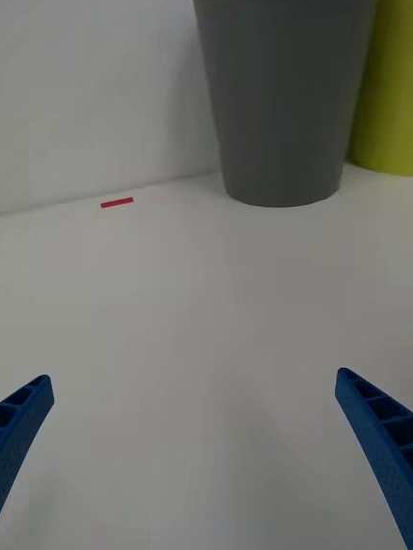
I need to know which is nearer the camera, pixel (329, 75) or pixel (356, 511).
A. pixel (356, 511)
B. pixel (329, 75)
A. pixel (356, 511)

Measure the straight-line distance from the gray bin at (285, 86) to pixel (169, 361).
A. 11.2 centimeters
B. 18.3 centimeters
C. 29.9 centimeters
C. 29.9 centimeters

dist pixel (386, 156) to pixel (291, 212)?
A. 10.5 centimeters
B. 30.0 centimeters
C. 17.8 centimeters
C. 17.8 centimeters

How far is it from pixel (311, 382) over to pixel (356, 511)?
A. 24.0 centimeters
B. 7.8 centimeters
C. 13.7 centimeters
B. 7.8 centimeters

Assess if the gray bin at (285, 86) is at a larger distance from the camera than pixel (291, 212).
A. No
B. Yes
A. No

From the camera, how far is pixel (169, 361)?
A. 17.4 centimeters
B. 41.8 centimeters
C. 27.0 centimeters
D. 64.6 centimeters
C. 27.0 centimeters

What is the distance between the camera and pixel (123, 239)?
A. 142.7 centimeters
B. 79.1 centimeters
C. 43.8 centimeters
D. 257.3 centimeters
C. 43.8 centimeters

